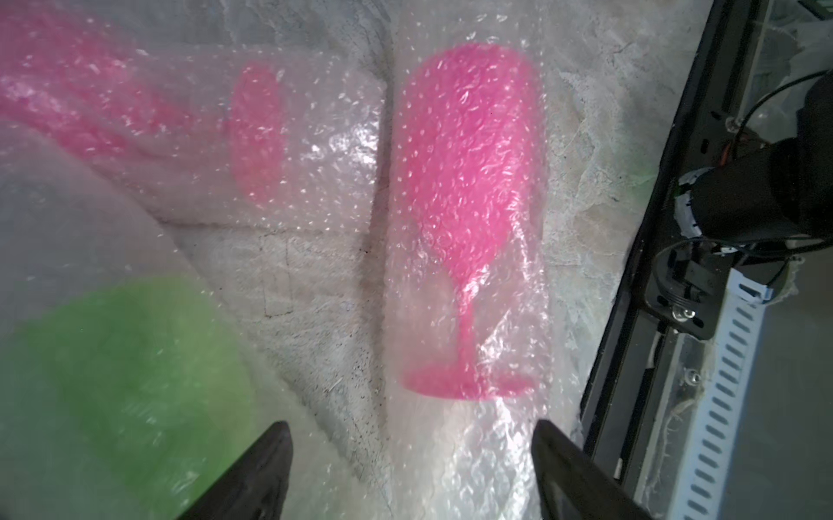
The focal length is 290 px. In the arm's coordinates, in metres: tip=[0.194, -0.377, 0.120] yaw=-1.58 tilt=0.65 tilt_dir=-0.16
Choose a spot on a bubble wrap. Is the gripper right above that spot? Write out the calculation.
Bubble wrap: at (461, 128)
Where the gripper would land: (392, 369)
Error right in the picture ≈ 0.031 m
Error up in the picture ≈ 0.127 m
Picture right, in the arm's axes = (cos(yaw), sin(yaw)) = (cos(-1.58), sin(-1.58)) = (-0.009, -1.000)
Picture up, in the arm's axes = (-sin(yaw), cos(yaw)) = (1.000, -0.009)
Move = error right · picture right + error up · picture up = 0.031 · (-0.009, -1.000) + 0.127 · (1.000, -0.009) = (0.127, -0.032) m
Goal = tip + move = (0.194, -0.377) + (0.127, -0.032) = (0.321, -0.409) m
Distance to move = √(0.127² + (-0.032)²) = 0.131 m
Lined up (within 0.02 m)? 0.131 ≥ 0.02, so no
